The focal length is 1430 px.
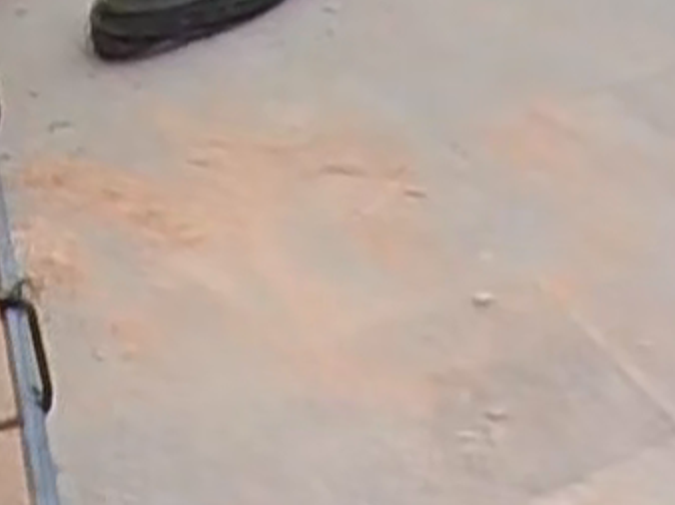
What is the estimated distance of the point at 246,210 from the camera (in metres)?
0.907

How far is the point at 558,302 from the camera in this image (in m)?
0.815

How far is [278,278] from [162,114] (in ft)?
0.619

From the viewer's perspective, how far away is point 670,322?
79.9 centimetres

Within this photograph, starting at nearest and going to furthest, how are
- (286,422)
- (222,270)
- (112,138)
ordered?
(286,422) < (222,270) < (112,138)

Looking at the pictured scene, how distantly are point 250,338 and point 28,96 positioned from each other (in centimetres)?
29.6

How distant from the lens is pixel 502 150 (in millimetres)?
955

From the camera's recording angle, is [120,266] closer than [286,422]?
No

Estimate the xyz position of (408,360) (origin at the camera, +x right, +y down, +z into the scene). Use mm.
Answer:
(39, 59, 795)

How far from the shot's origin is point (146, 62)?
1.052 meters

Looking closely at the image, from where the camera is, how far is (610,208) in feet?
2.914

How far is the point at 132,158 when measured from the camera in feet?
3.124

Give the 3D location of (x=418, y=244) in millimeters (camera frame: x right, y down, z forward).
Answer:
(49, -5, 864)

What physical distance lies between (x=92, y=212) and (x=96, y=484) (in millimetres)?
240

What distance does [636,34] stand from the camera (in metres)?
1.075

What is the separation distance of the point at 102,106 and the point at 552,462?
0.439 m

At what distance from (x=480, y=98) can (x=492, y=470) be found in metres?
0.355

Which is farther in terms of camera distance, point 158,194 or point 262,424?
point 158,194

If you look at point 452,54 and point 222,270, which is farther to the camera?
point 452,54

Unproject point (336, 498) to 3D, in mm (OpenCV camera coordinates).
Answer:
(-1, 121, 712)

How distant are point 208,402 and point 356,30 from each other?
39.2cm

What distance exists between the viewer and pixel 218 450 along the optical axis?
74.6 centimetres

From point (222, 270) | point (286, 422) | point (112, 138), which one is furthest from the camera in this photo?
point (112, 138)
